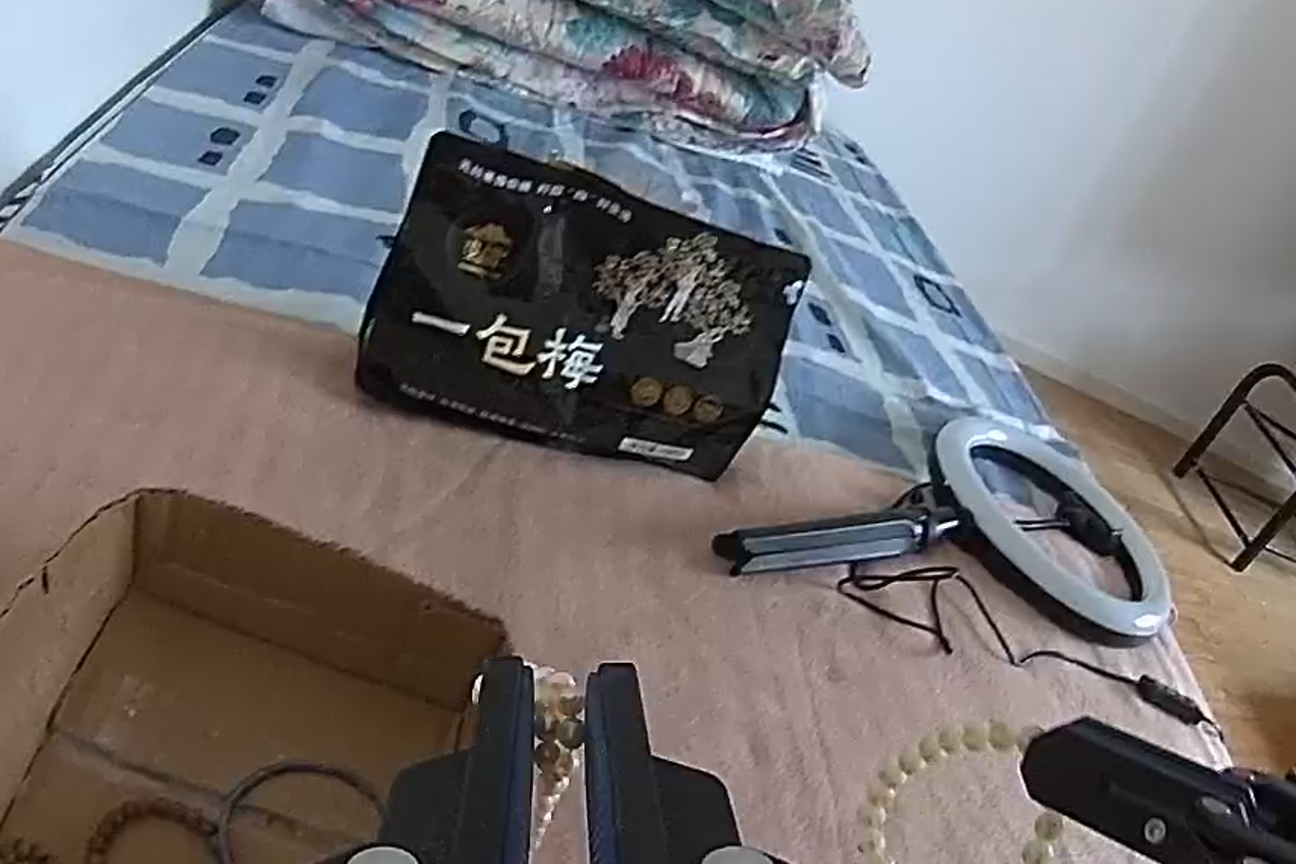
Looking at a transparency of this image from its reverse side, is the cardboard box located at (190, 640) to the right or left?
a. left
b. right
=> b
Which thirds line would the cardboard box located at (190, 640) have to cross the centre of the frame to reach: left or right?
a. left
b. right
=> b
